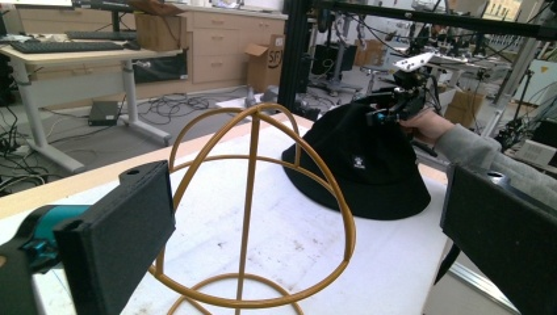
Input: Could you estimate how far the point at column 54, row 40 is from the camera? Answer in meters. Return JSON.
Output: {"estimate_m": 1.48}
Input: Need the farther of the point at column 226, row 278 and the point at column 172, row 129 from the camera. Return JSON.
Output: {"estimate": "point at column 172, row 129"}
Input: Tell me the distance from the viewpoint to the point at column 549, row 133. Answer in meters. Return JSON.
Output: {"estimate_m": 2.33}
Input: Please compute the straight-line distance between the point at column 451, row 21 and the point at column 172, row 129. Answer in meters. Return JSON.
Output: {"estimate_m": 1.92}
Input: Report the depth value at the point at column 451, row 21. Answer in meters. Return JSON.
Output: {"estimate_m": 1.17}
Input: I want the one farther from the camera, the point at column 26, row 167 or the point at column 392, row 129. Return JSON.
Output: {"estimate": "point at column 26, row 167"}
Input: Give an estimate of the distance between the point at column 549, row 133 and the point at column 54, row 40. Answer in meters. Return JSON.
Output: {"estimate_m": 3.54}
